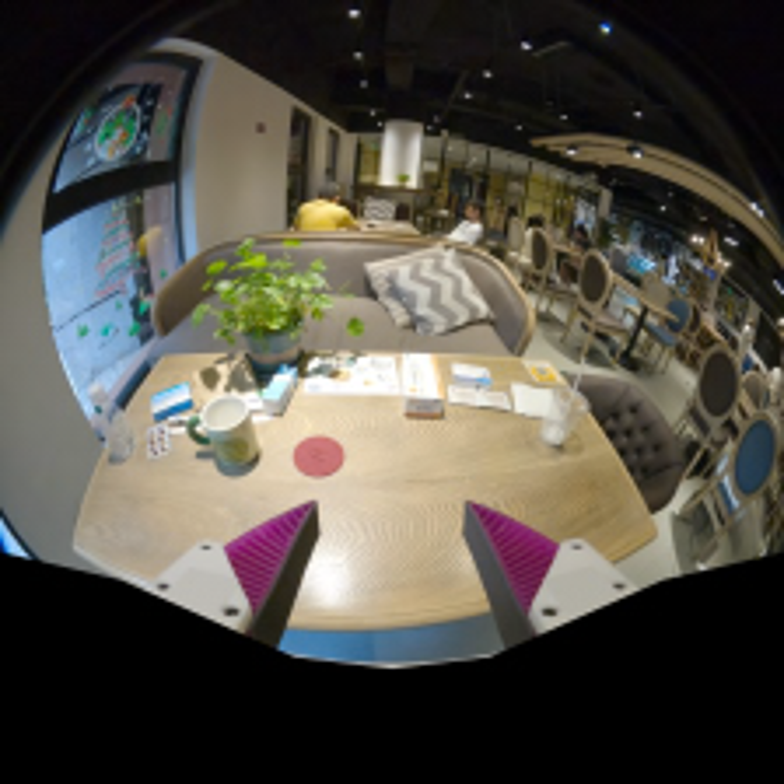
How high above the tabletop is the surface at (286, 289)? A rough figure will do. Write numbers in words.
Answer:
two hundred one millimetres
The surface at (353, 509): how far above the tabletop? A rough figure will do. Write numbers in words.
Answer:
zero millimetres
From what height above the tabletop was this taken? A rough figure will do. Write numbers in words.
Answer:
four hundred nineteen millimetres
